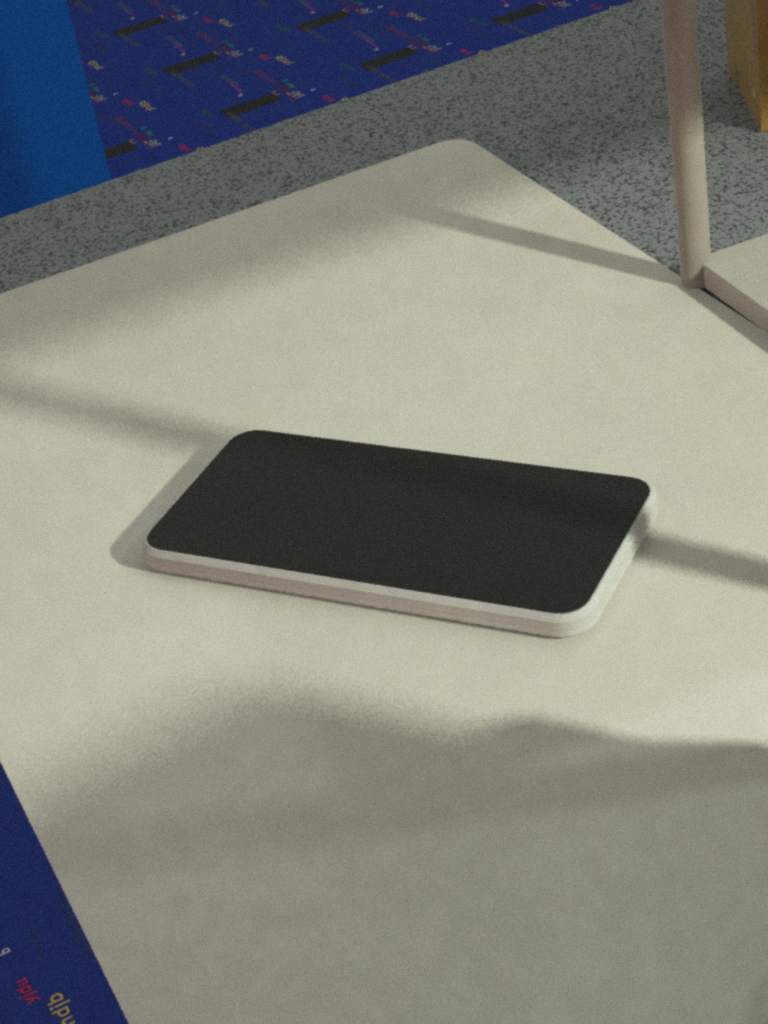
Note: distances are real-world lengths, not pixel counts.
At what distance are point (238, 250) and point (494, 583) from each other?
266mm

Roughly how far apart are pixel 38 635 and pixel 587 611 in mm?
163

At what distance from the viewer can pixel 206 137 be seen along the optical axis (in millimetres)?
2542

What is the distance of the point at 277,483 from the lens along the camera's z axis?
59.1 centimetres

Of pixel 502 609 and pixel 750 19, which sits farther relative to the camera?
pixel 750 19

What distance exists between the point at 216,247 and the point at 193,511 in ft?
0.655

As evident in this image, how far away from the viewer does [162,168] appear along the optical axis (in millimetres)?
833

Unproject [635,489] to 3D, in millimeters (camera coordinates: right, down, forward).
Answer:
(74, -7, 559)

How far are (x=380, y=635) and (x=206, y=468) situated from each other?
0.102m

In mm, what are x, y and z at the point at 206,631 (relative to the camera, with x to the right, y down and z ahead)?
(-51, 35, 548)

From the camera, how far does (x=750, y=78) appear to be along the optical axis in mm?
775

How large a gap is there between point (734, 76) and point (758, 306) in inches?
8.41

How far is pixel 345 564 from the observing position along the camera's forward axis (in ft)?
1.806

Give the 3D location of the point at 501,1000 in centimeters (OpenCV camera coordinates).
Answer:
(2.6, 10.8, 42.0)

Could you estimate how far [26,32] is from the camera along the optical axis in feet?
7.100

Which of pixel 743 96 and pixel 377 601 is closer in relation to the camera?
pixel 377 601

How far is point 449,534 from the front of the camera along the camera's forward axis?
1.820ft

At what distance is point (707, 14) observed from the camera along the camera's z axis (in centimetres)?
88.4

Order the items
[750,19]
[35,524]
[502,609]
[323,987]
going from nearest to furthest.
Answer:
[323,987], [502,609], [35,524], [750,19]

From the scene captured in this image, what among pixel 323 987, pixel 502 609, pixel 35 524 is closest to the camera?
pixel 323 987

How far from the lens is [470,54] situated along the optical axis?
2.643 metres

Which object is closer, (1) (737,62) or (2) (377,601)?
(2) (377,601)
